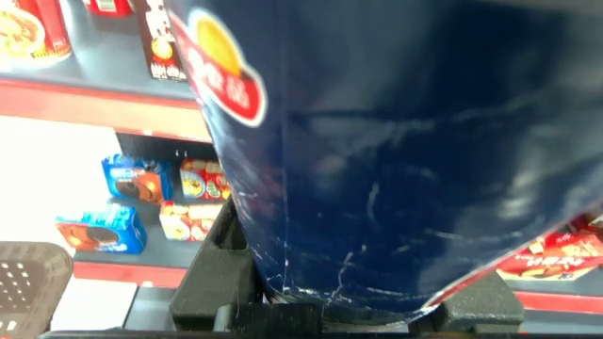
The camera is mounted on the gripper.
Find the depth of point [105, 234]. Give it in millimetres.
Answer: 568
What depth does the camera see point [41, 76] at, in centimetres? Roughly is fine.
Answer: 32
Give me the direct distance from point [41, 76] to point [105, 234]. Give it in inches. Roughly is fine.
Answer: 13
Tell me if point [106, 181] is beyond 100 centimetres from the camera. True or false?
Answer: false
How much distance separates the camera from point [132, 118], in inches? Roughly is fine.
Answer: 13
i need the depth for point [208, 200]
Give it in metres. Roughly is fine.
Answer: 0.73
